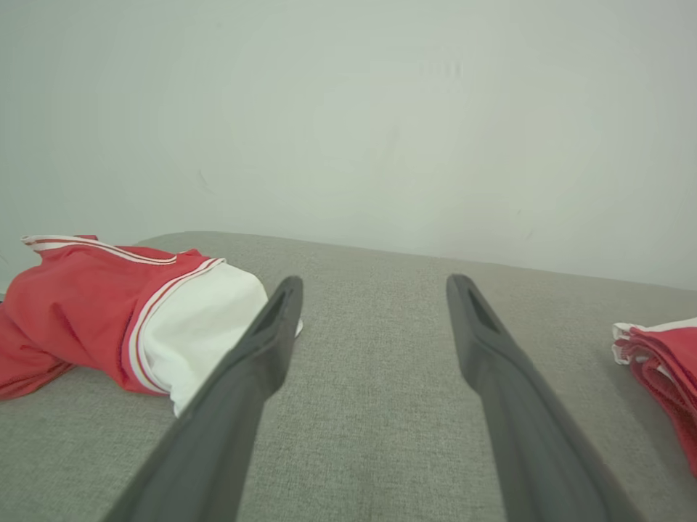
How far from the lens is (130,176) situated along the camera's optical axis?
644 millimetres

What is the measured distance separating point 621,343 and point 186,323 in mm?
348

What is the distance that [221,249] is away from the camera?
0.442 metres

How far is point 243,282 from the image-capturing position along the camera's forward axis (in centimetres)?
28.1

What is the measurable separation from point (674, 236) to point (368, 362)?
0.661m

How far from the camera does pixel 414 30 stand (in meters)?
0.513

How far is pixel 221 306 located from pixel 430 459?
0.580 ft

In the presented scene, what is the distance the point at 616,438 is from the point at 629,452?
11 mm

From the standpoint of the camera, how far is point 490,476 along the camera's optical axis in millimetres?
194

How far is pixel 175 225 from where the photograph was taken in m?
0.671

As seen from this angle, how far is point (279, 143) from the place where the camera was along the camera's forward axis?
59.4 cm

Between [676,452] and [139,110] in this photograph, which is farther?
[139,110]

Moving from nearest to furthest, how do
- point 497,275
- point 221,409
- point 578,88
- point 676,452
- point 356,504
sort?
point 221,409, point 356,504, point 676,452, point 497,275, point 578,88

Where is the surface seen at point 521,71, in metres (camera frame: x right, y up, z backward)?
(0.261, 0.286, -0.516)

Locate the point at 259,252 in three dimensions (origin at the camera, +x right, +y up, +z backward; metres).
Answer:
(-0.107, 0.010, -0.438)

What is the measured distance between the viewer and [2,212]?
70.1 centimetres

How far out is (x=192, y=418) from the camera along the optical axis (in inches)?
2.48

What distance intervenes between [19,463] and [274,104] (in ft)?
1.738

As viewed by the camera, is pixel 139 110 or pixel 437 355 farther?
pixel 139 110

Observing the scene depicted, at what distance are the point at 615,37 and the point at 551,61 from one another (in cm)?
9.5

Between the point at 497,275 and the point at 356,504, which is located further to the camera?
the point at 497,275

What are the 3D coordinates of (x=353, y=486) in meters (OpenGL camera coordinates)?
(0.003, -0.127, -0.190)

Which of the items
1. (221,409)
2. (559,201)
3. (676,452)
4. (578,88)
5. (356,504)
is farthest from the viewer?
(559,201)
